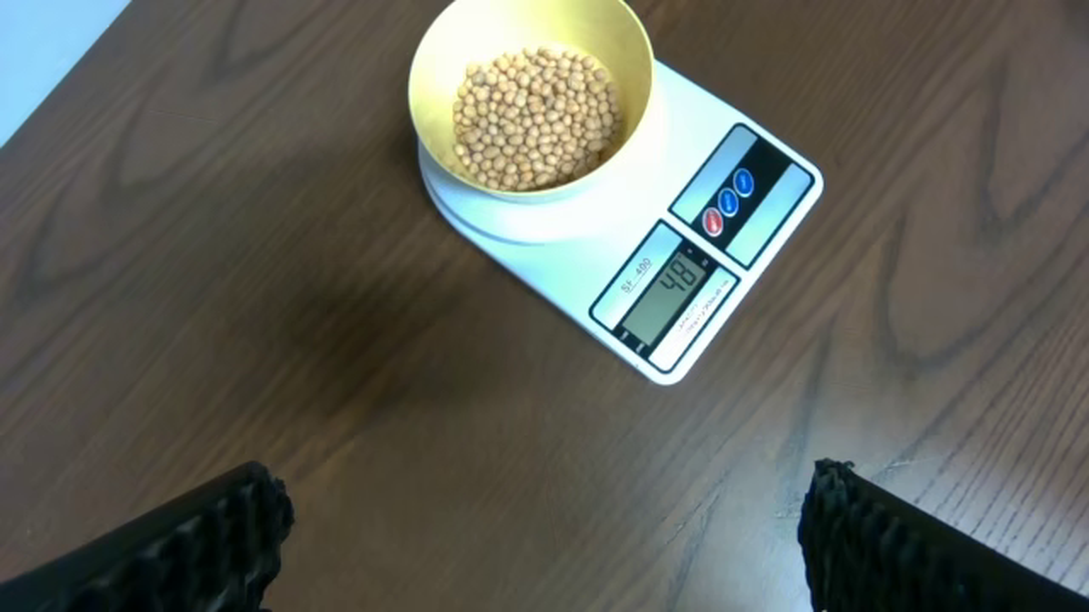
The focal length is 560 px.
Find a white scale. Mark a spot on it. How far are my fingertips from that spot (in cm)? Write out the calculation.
Where the fingertips would meet: at (542, 501), depth ~ 9.5 cm
White scale: at (649, 252), depth ~ 30.3 cm
Ahead = object depth - fingertip depth = 30.3 - 9.5 = 20.8 cm
Right of the fingertips ~ 5.6 cm
Down from the fingertips ~ -6.3 cm
Distance = sqrt(ahead**2 + right**2 + down**2) = sqrt(20.8**2 + 5.6**2 + (-6.3)**2) = 22.4 cm
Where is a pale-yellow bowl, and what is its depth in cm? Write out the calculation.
Pixel: (485, 28)
Opposite edges: (410, 101), (649, 101)
Apparent size = 649 - 410 = 239 px
Actual size ~ 11.7 cm
Depth = focal length * actual size / apparent size = 560 * 11.7 / 239 = 27.4 cm
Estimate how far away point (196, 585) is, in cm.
7.4
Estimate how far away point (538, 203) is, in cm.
27.5
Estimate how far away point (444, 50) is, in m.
0.283
